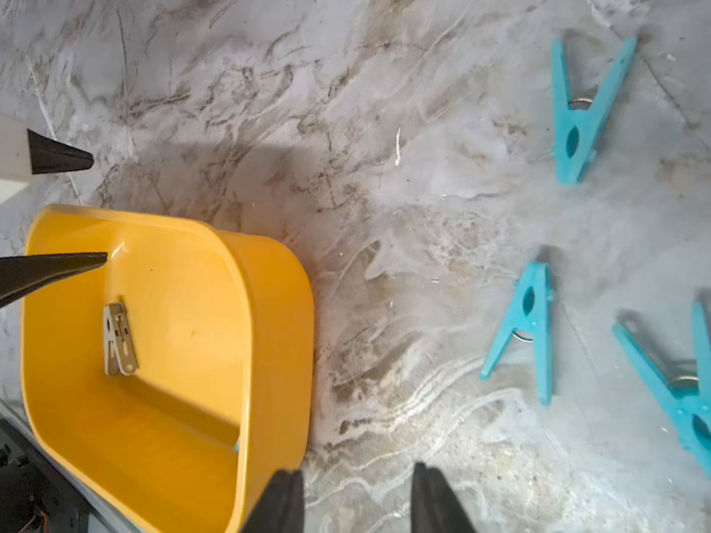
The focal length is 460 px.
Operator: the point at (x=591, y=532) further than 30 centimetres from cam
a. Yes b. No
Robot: b
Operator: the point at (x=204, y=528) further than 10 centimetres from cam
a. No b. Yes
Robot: b
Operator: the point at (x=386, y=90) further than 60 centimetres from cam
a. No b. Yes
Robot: a
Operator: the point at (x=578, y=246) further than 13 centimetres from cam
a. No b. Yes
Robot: b
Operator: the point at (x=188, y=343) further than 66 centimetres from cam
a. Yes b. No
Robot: b
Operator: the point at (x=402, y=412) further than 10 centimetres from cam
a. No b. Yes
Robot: b
